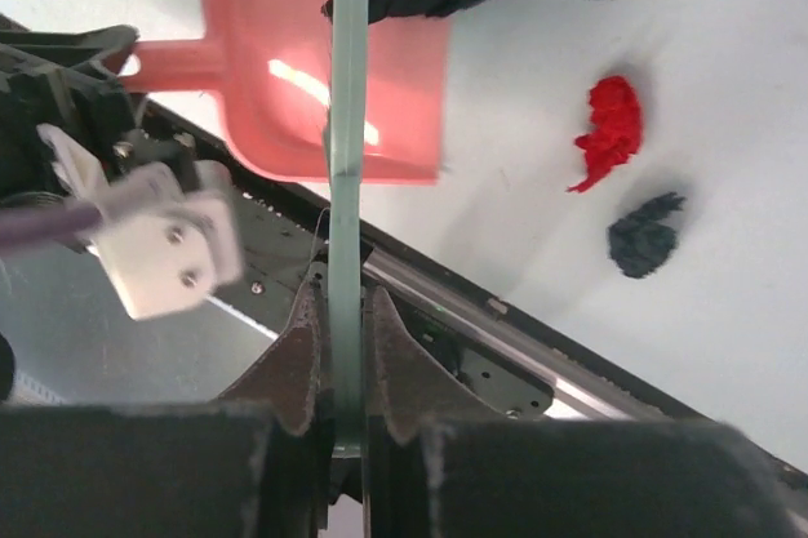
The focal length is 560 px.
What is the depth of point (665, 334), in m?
0.342
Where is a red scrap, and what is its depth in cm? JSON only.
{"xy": [608, 143], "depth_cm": 28.3}
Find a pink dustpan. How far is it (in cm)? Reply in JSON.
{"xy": [258, 59], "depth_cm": 32.7}
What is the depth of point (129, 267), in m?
0.186
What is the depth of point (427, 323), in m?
0.400
